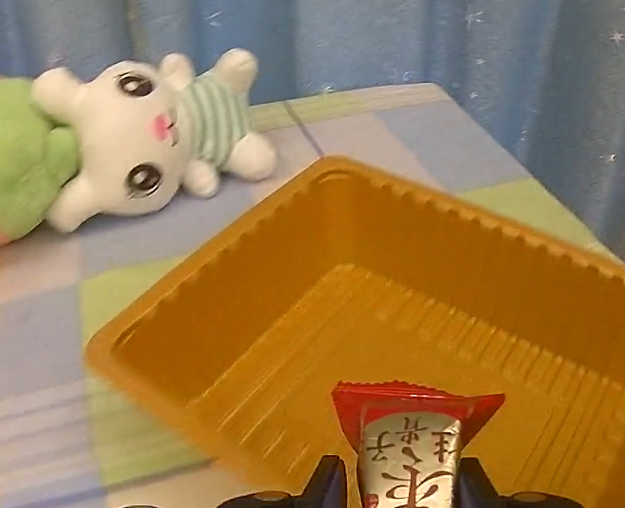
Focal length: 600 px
From the camera's point of view, which is nearer: the red-and-silver candy or the spot at pixel x=233, y=452? Use a full sentence.
Checking the red-and-silver candy against the spot at pixel x=233, y=452, the one with less depth is the red-and-silver candy.
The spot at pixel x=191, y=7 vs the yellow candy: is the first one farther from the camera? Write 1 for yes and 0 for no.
I'd need a view that shows the yellow candy, and this one doesn't.
